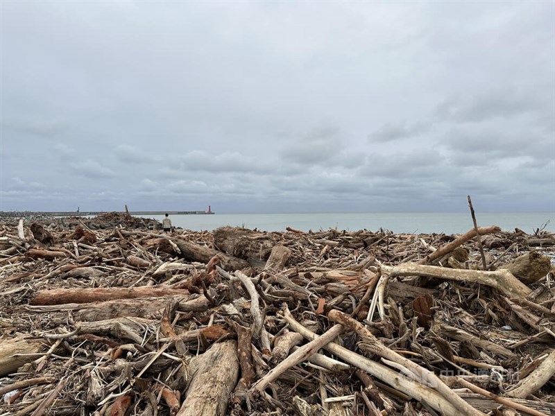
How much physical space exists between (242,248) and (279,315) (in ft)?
11.1

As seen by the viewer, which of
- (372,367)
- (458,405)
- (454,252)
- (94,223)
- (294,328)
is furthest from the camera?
(94,223)

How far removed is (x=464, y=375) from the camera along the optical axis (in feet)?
10.1

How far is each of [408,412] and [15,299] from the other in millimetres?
5819

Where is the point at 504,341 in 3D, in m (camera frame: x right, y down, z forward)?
(2.41, 1.42, 3.61)

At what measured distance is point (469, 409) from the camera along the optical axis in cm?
247

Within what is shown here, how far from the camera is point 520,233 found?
29.5ft

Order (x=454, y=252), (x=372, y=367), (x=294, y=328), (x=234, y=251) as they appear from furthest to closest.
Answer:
(x=234, y=251)
(x=454, y=252)
(x=294, y=328)
(x=372, y=367)

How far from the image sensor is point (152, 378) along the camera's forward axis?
10.7ft

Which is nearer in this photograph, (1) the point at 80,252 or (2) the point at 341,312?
(2) the point at 341,312

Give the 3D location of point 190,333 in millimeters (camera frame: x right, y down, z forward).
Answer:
(-966, 1389, 3768)

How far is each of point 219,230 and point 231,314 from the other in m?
3.74

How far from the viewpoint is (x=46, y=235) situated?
26.9 ft

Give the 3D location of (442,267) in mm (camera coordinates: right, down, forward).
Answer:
(2133, 765, 4379)

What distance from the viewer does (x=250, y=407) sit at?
2811 mm

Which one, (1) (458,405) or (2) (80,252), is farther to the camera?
(2) (80,252)

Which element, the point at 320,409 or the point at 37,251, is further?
the point at 37,251

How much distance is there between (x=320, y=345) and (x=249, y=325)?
3.24 ft

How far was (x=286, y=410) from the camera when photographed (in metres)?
2.84

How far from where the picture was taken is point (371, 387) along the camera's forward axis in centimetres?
294

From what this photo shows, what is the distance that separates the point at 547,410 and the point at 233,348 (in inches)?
105

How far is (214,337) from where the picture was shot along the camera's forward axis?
3721 millimetres

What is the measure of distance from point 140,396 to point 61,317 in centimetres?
226
